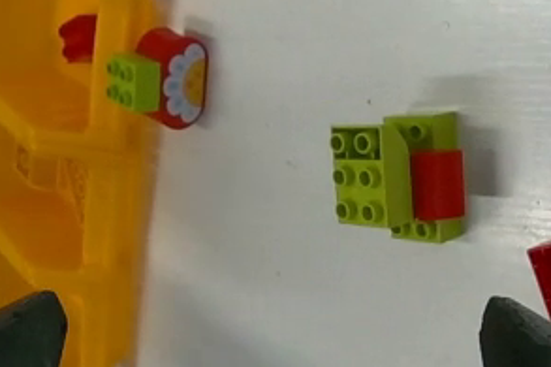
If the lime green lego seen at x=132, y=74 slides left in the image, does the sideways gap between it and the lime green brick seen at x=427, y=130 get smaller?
No
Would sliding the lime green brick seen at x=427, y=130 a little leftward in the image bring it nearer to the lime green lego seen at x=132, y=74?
Yes
